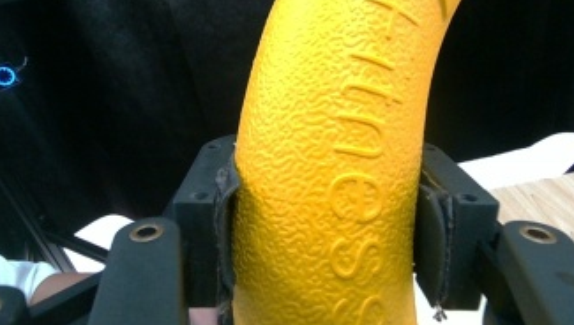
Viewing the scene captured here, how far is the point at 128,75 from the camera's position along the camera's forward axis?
3.786 ft

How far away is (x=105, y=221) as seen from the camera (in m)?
1.458

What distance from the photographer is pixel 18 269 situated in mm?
461

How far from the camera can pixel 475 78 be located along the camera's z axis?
4.230ft

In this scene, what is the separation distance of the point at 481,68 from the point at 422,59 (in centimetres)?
137.6

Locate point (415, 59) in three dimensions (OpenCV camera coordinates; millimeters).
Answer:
(27, -21, 78)

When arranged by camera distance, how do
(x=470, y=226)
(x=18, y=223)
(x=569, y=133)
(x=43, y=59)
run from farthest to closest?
1. (x=569, y=133)
2. (x=18, y=223)
3. (x=43, y=59)
4. (x=470, y=226)

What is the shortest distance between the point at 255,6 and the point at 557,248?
111.8 centimetres

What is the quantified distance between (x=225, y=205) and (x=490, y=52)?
4.606 ft

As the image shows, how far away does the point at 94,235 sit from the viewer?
1397mm

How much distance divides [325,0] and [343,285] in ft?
0.182

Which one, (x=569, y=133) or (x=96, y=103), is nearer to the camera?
(x=96, y=103)

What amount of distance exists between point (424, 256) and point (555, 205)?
0.489 meters

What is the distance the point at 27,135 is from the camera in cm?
124.8

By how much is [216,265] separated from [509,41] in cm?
143.4

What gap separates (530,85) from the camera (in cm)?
132.1

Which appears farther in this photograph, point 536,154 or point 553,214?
point 536,154

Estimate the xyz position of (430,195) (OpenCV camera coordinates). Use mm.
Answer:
(30, 7, 80)

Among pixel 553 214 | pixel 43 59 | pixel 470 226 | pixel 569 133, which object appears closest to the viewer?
pixel 470 226

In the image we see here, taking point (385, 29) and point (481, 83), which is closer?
point (385, 29)

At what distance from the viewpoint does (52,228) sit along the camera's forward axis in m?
1.358

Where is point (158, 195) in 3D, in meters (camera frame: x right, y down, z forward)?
(-0.468, 0.117, 1.397)

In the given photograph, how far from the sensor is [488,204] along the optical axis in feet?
0.238
